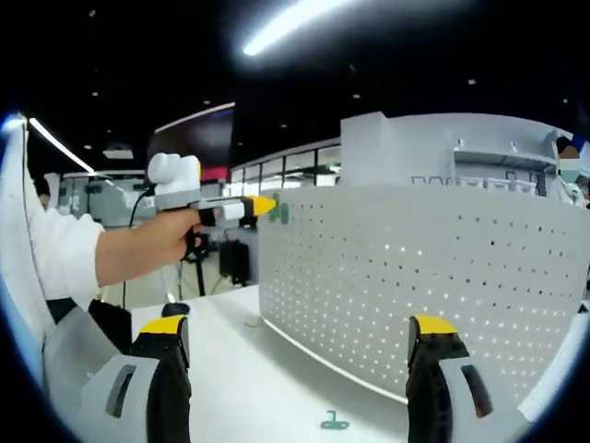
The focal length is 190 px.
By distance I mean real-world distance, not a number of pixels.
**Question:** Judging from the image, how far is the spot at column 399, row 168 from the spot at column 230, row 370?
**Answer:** 287.2 centimeters

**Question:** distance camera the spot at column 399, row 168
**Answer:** 241.7 centimeters

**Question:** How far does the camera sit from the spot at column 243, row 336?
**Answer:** 43.7 centimeters

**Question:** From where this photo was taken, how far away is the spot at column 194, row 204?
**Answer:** 22.9 centimeters

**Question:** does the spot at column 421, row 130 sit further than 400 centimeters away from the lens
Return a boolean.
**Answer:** False

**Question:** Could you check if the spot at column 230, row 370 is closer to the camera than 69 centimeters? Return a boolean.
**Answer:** True

